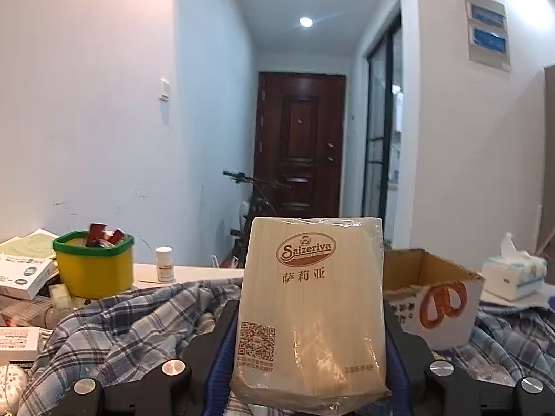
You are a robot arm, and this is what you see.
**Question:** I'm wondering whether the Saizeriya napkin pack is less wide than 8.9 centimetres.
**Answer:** Yes.

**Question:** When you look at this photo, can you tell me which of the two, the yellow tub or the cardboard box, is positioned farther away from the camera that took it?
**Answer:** The yellow tub.

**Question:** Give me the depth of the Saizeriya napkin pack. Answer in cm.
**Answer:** 9.9 centimetres.

